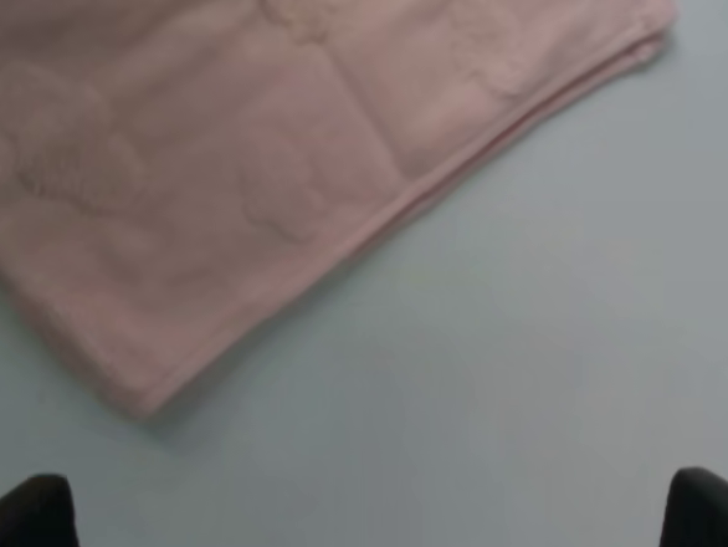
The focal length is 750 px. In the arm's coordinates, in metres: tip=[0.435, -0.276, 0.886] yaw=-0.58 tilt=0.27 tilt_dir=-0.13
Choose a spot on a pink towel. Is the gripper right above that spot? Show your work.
Pink towel: at (235, 187)
Going straight down, the gripper lands at: (242, 283)
Gap right in the image ≈ -0.002 m
Gap up in the image ≈ 0.030 m
Image right, in the arm's axes = (cos(yaw), sin(yaw)) = (cos(-0.58), sin(-0.58)) = (0.836, -0.548)
Image up, in the arm's axes = (-sin(yaw), cos(yaw)) = (0.548, 0.836)
Move = gap right * image right + gap up * image up = -0.002 * (0.836, -0.548) + 0.030 * (0.548, 0.836) = (0.015, 0.026) m
Goal = tip + move = (0.435, -0.276) + (0.015, 0.026) = (0.450, -0.250) m
Distance to move = sqrt(0.015^2 + 0.026^2) = 0.030 m
Lined up (within 0.02 m)? 0.030 >= 0.02, so no
